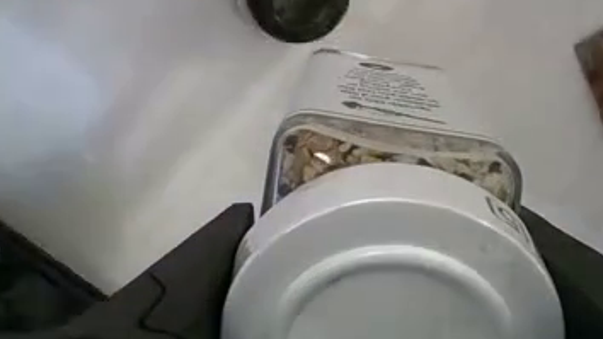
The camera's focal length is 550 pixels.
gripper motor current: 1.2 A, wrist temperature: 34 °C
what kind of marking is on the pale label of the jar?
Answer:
it has several lines of small dark printed text.
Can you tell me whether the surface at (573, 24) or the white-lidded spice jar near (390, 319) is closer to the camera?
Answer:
the white-lidded spice jar near (390, 319)
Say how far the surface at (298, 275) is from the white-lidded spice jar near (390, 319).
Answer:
1.3 centimeters
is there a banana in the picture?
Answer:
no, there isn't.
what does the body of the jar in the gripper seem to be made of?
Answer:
it looks like clear glass or plastic, since you can see the contents through it.
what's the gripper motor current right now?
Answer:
the gripper motor current is 1.2 A.
